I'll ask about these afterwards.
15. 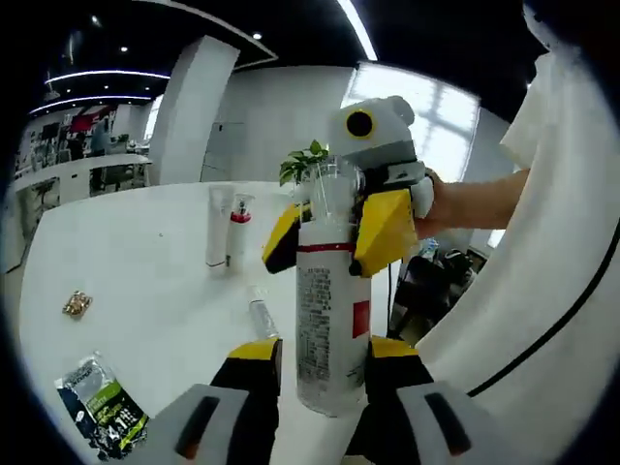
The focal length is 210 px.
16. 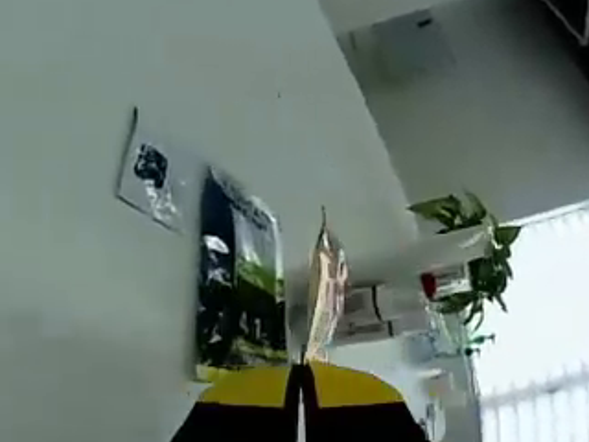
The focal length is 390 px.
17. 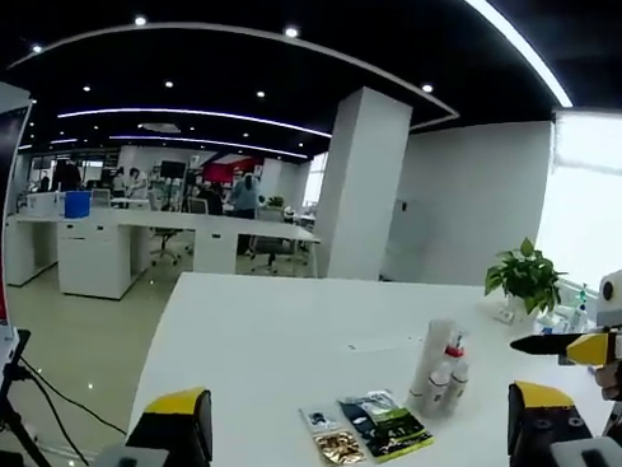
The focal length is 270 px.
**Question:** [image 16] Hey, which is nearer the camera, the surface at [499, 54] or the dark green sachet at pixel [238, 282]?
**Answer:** dark green sachet at pixel [238, 282]

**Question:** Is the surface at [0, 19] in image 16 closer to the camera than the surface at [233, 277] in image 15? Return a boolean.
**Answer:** true

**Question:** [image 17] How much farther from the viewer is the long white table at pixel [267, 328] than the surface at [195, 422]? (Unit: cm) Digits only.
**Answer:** 58.2

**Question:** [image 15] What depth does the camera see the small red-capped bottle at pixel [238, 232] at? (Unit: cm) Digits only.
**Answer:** 37.5

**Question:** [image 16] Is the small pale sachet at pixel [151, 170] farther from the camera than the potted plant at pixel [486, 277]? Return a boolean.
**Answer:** false

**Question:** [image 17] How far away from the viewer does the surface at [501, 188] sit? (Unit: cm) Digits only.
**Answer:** 230.1

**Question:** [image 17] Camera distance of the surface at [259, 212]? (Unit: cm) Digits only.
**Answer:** 394.5

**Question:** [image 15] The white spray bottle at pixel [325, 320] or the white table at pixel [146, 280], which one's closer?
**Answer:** white spray bottle

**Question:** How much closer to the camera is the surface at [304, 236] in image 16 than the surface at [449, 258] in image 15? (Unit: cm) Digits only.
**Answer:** 100.4

